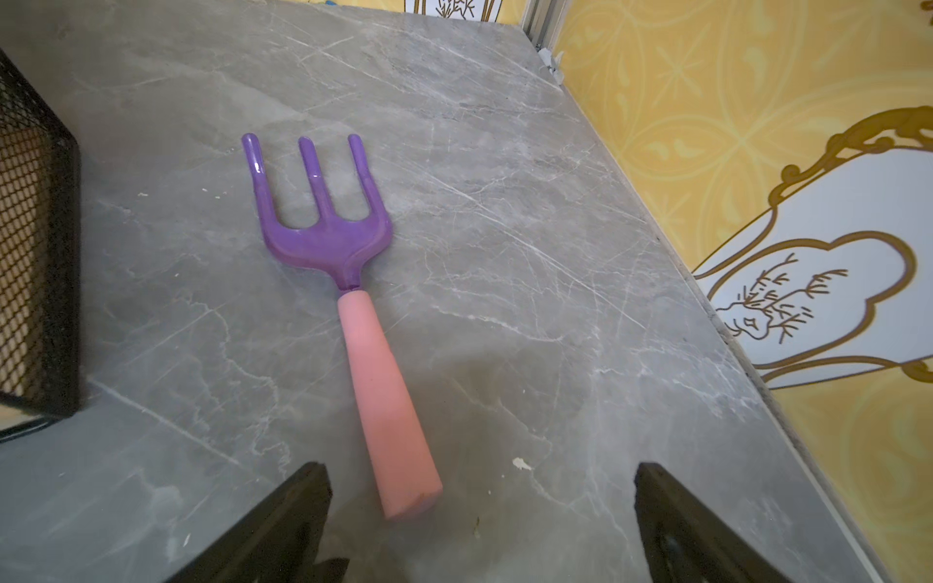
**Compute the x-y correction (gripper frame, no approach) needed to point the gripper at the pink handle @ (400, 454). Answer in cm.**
3 cm to the left, 4 cm down

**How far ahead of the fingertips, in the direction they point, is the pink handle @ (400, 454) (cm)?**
~4 cm

